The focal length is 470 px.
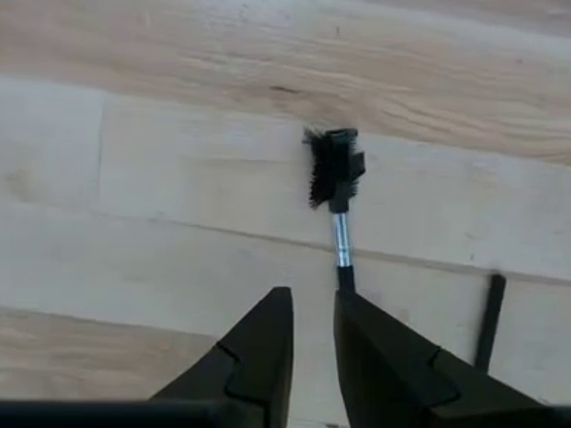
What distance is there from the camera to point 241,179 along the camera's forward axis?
0.174m

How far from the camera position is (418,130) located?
0.174 m

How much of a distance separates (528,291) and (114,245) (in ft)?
0.540

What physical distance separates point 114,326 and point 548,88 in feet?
0.615

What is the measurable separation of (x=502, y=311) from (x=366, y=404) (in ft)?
0.436

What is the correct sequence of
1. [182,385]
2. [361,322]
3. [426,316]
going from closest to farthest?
[182,385], [361,322], [426,316]

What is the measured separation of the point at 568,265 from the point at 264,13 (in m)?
0.152

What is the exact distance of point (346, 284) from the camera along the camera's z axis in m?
0.184

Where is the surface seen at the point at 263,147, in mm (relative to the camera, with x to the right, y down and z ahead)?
(-8, -24, 172)

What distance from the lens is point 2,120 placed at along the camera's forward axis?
0.165m

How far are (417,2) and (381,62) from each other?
2.3 centimetres

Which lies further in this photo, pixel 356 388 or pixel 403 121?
pixel 403 121

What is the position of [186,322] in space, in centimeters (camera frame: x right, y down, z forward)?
(-4.0, 4.3, 18.4)

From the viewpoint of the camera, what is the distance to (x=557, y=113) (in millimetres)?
176

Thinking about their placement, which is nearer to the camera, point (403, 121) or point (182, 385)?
point (182, 385)

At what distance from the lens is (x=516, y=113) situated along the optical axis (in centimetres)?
17.5

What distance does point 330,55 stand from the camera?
0.549ft

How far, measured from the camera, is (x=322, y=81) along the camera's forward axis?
16.9cm

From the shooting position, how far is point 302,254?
0.181 m

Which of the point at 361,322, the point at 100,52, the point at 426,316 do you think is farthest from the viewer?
the point at 426,316

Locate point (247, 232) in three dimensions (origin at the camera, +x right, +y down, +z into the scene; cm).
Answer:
(-1.5, 0.7, 17.8)

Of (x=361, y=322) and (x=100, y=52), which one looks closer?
(x=361, y=322)

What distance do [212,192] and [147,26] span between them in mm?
62
